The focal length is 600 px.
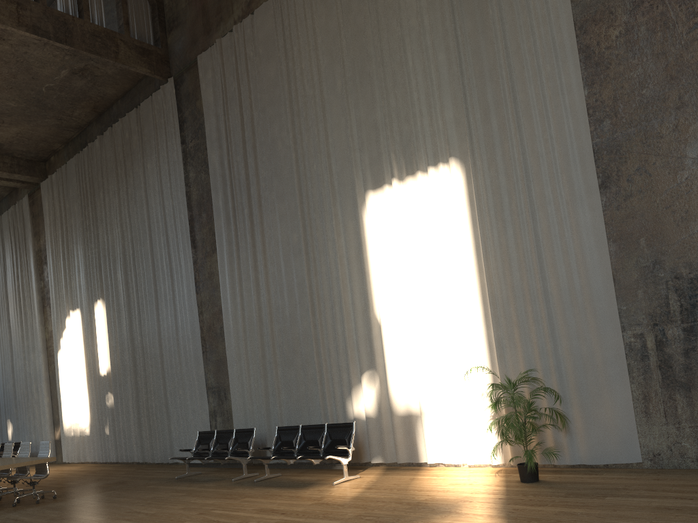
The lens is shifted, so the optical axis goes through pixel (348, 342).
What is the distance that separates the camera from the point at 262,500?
26.2 feet

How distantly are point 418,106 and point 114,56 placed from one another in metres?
7.54

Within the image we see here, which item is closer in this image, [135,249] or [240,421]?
[240,421]

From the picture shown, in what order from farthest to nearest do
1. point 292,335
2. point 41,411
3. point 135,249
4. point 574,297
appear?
point 41,411, point 135,249, point 292,335, point 574,297

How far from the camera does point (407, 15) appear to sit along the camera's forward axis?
899 cm

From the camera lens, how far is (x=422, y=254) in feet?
29.5

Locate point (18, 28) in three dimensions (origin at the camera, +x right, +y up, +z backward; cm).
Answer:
(-626, 595, -1134)

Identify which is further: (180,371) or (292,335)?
(180,371)

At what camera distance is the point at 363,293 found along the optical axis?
978 cm

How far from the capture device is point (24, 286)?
19.6m

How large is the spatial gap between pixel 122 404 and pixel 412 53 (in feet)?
36.3

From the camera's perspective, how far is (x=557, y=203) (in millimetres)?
7560

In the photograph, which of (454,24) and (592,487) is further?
(454,24)

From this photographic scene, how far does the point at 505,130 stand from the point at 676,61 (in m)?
2.06

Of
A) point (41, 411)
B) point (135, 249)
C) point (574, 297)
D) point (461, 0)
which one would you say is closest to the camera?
point (574, 297)

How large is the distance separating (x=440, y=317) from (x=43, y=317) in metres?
15.1

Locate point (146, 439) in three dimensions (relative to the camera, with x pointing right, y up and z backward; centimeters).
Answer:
(-493, -237, -1460)

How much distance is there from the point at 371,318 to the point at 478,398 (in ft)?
7.34

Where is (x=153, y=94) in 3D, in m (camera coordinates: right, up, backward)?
(-4.54, 5.76, -13.92)

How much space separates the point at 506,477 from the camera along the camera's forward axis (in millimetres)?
7606

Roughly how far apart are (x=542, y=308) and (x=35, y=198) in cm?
1757

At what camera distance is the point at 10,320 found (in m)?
20.6

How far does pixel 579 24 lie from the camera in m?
7.48
